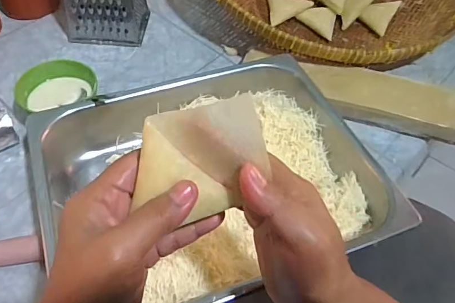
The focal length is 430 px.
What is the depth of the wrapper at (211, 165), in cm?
25.4
